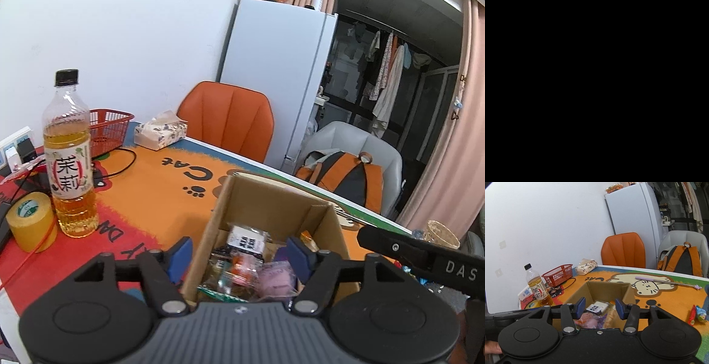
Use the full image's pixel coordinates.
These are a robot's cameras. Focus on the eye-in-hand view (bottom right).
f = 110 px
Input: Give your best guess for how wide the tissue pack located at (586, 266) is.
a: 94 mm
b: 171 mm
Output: a
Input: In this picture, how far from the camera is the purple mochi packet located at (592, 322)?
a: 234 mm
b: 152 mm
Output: a
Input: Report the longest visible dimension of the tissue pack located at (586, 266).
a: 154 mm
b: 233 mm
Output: a
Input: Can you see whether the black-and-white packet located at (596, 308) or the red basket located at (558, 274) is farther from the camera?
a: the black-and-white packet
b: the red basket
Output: b
